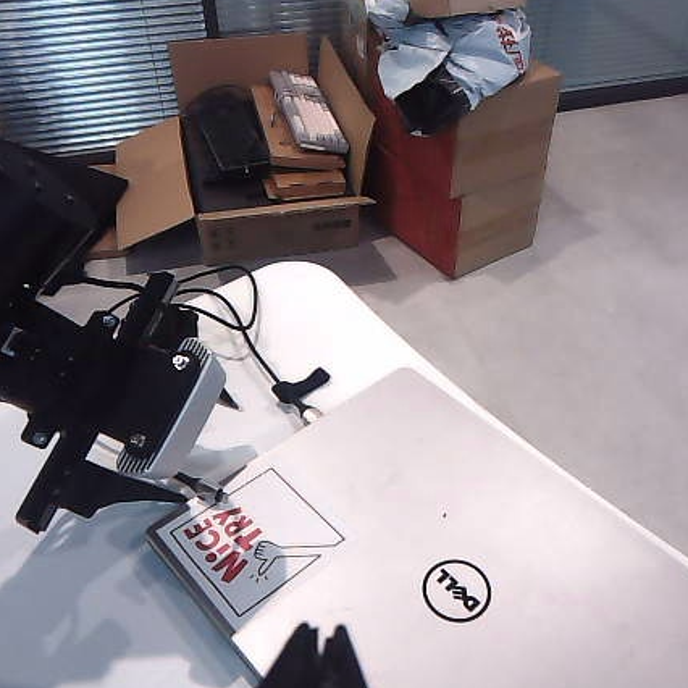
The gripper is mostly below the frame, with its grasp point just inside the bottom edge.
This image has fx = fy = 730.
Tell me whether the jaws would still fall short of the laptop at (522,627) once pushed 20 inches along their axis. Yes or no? No.
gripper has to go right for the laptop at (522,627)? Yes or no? Yes.
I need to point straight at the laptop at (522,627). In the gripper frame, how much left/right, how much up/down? Right 3.0 inches, down 10.2 inches.
